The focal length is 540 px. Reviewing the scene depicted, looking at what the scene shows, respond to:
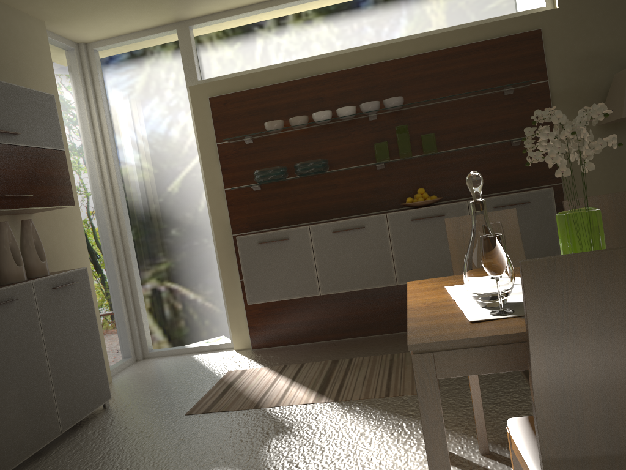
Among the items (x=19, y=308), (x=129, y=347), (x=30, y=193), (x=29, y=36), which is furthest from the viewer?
(x=129, y=347)

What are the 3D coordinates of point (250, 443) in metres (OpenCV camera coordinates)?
(-0.33, 1.11, 2.88)

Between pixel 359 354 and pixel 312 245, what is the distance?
92 cm

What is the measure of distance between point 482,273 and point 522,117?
10.1 ft

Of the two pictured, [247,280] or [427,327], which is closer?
[427,327]

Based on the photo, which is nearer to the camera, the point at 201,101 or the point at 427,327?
the point at 427,327

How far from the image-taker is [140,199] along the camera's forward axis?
5.08 meters

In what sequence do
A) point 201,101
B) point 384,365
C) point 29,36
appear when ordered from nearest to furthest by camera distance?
point 384,365 → point 29,36 → point 201,101

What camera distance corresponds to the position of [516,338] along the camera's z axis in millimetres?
1402

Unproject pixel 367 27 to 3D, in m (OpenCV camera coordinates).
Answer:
(0.46, -1.75, 4.59)

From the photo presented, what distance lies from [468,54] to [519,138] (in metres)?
0.82

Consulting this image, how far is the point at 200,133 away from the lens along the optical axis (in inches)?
189

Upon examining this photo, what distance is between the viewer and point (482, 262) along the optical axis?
5.22ft

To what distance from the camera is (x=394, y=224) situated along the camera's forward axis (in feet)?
13.8

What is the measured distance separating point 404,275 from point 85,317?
7.70ft

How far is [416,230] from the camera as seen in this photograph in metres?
4.17

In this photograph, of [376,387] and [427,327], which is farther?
[376,387]

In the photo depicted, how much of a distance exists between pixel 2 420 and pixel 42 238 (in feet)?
4.78

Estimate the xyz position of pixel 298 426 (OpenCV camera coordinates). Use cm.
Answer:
(-8, 106, 301)

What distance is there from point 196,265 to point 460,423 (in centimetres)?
302

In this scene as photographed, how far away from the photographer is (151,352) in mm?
5171

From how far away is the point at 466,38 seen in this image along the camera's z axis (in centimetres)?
436

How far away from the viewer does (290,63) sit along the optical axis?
471 cm
